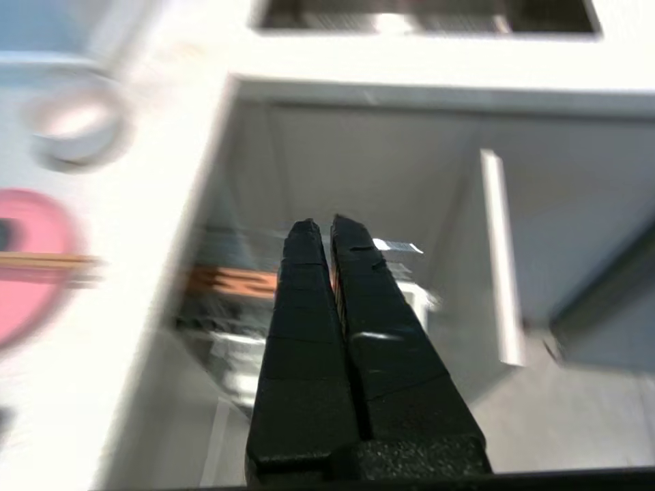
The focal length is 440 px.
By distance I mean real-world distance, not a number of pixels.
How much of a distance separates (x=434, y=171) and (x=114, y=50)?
0.52 meters

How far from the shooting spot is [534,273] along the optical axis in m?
0.99

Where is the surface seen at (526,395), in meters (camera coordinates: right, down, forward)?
(0.505, 0.383, 1.163)

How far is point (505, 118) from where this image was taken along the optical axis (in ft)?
2.16

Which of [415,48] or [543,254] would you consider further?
[543,254]

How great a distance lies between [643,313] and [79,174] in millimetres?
1044

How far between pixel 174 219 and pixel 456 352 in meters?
0.43

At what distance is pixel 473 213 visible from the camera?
2.140 feet

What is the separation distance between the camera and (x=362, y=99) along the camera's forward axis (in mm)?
638

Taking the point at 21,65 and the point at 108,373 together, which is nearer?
the point at 108,373

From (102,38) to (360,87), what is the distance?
364mm

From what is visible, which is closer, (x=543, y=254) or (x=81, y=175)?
(x=81, y=175)

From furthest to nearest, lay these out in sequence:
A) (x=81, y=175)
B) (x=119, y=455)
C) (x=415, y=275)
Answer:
(x=415, y=275) → (x=81, y=175) → (x=119, y=455)

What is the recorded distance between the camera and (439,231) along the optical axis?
2.936 feet

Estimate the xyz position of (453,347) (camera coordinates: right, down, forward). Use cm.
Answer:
(18.5, 15.1, 66.9)

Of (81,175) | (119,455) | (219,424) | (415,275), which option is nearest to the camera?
(119,455)

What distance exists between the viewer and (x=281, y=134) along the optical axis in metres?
0.72

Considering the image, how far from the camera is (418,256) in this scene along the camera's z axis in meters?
0.98

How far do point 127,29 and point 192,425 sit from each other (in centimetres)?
59.0

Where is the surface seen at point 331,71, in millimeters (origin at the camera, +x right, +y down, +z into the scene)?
(5, -246, 632)

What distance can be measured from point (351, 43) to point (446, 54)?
136 mm

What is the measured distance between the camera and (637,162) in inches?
27.57

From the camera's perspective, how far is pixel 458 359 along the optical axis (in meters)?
0.63
